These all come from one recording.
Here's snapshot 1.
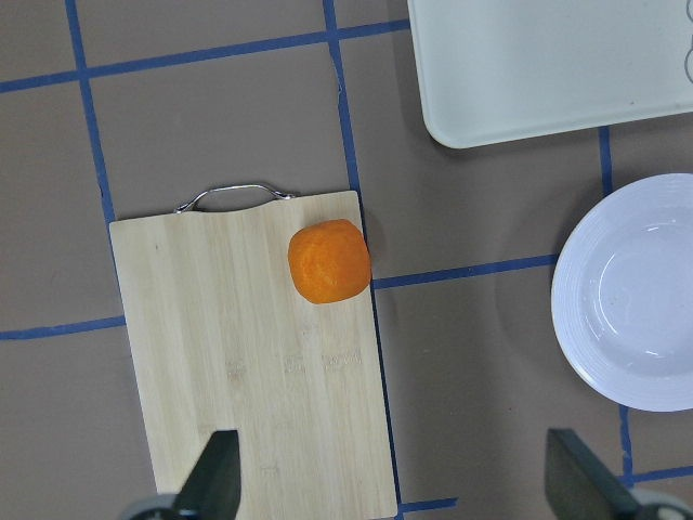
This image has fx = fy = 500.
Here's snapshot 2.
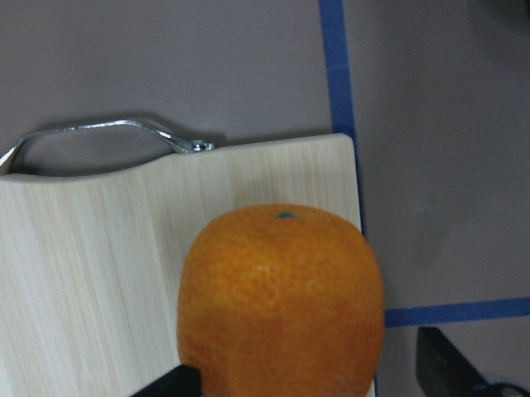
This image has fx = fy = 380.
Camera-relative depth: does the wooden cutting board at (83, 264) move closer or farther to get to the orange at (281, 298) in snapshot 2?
closer
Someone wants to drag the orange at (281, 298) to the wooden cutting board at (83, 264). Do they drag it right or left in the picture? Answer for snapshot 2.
left
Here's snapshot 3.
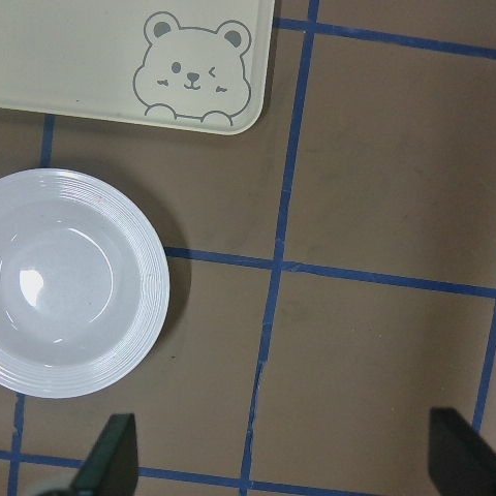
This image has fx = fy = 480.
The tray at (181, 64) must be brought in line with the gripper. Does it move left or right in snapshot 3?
right
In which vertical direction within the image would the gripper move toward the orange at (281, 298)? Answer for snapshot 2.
up
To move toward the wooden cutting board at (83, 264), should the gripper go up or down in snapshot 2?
up
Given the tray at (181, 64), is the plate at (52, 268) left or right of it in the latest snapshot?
left
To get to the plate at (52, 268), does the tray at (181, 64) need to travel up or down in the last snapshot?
down
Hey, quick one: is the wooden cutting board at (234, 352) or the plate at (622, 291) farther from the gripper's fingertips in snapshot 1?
plate
